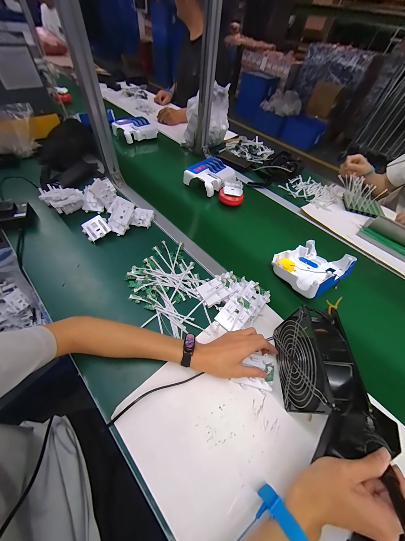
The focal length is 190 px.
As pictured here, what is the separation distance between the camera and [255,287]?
471 millimetres

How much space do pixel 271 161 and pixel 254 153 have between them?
0.111m

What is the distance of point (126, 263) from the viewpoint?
1.654ft

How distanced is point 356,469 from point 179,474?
0.246 m

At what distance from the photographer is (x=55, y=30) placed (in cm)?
126.6

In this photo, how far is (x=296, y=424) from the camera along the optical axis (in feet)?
1.128

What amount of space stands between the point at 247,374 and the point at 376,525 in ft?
0.670

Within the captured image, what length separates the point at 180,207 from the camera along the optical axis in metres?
0.774

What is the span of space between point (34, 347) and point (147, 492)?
27.0 cm

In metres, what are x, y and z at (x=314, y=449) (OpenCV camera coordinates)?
(0.189, 0.299, 0.321)

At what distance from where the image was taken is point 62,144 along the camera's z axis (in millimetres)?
747

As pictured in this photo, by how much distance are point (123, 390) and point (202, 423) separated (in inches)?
5.93

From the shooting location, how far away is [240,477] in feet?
0.980

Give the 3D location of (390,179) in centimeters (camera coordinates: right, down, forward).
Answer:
(81.8, -39.8, 84.7)

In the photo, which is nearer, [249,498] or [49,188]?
[249,498]

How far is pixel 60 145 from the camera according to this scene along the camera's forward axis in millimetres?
750

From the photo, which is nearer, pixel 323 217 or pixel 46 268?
pixel 46 268

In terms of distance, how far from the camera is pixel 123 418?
0.321 metres

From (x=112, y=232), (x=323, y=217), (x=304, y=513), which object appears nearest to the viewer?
(x=304, y=513)

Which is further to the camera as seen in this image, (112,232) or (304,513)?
(112,232)

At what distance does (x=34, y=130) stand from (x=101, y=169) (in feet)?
0.967

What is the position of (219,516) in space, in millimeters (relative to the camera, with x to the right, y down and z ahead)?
(25, 349, 272)

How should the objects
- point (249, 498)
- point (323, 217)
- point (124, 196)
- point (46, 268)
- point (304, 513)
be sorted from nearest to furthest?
1. point (304, 513)
2. point (249, 498)
3. point (46, 268)
4. point (124, 196)
5. point (323, 217)
